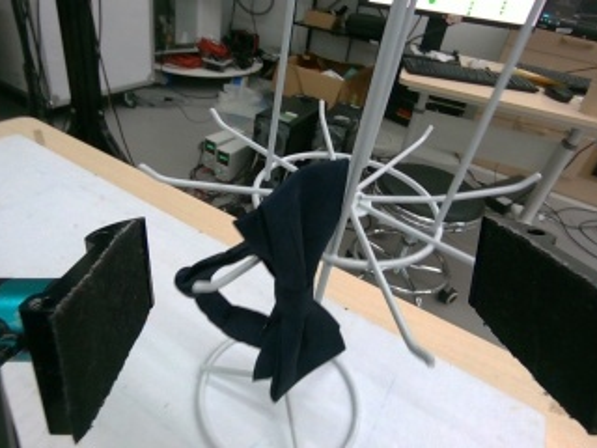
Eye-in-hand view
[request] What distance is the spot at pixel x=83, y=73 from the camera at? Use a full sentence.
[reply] The z-distance from the camera to the spot at pixel x=83, y=73 is 4.2 feet.
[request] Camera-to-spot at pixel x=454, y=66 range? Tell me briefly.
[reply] The depth of the spot at pixel x=454, y=66 is 4.7 feet.
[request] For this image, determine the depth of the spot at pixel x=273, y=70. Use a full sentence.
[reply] From where the picture was taken, the spot at pixel x=273, y=70 is about 9.8 feet away.
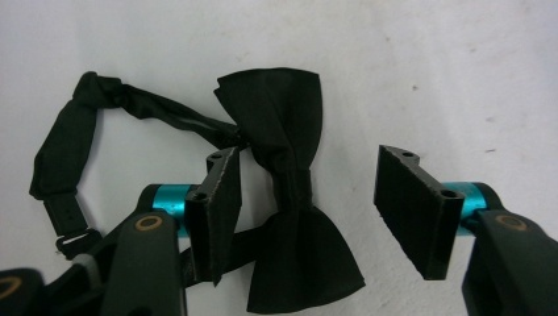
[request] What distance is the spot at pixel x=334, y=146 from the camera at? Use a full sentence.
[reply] The z-distance from the camera to the spot at pixel x=334, y=146 is 0.4 feet.
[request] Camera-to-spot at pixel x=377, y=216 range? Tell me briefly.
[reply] The depth of the spot at pixel x=377, y=216 is 0.4 feet.
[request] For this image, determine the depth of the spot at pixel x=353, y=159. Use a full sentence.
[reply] From where the picture was taken, the spot at pixel x=353, y=159 is about 0.4 feet away.
